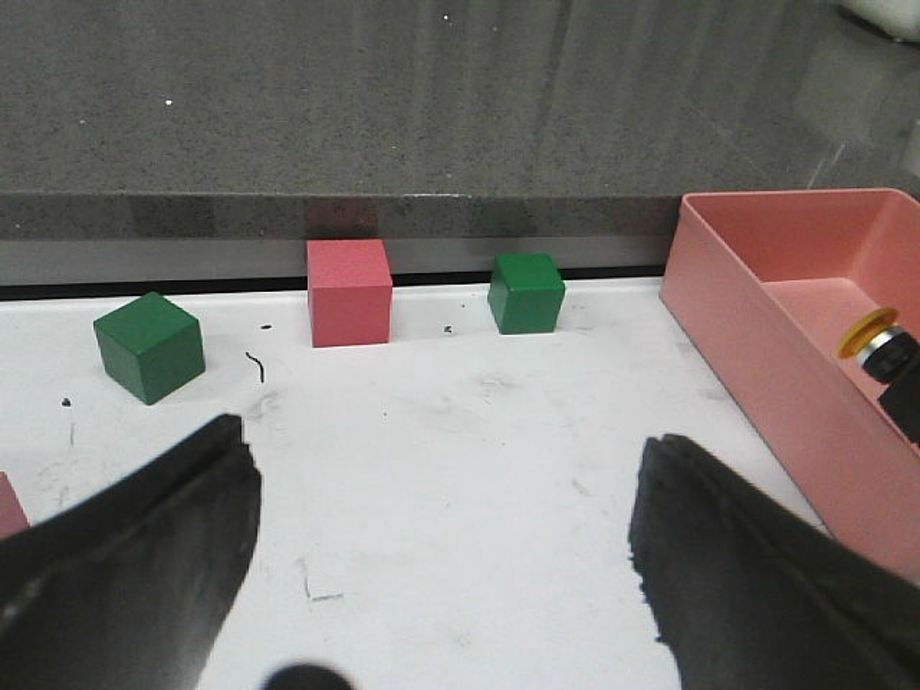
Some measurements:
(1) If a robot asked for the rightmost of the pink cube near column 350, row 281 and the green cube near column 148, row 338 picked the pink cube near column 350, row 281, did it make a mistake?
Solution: No.
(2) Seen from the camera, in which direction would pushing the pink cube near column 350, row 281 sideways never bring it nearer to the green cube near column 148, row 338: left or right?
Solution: Right.
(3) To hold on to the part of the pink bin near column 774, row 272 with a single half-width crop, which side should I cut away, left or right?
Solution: Left.
